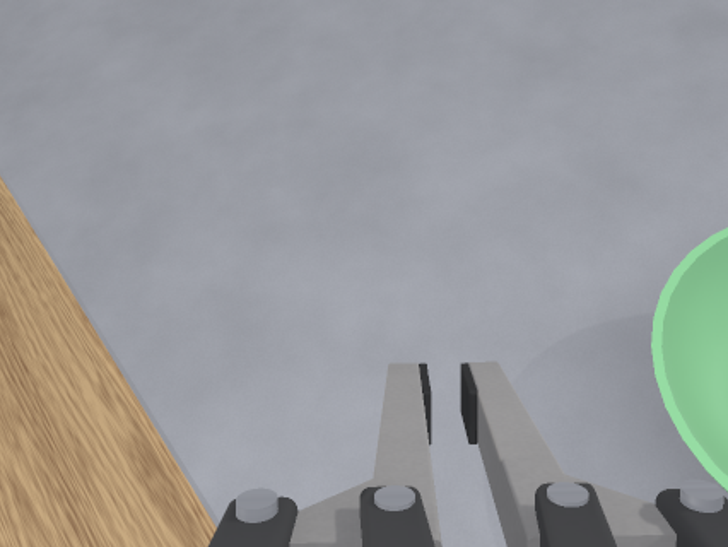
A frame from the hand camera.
What's the range from the camera to point <409, 233>? approximately 11.7 inches
Can you tell how far point <578, 390> is from the camera? approximately 9.6 inches
Point <183, 187> is how far from the camera? approximately 13.3 inches
I'd like the distance from the camera to point <578, 284>. approximately 10.5 inches
I need to know: is point <358, 464> over 7 inches from the camera? Write 1 for yes and 0 for no. 1
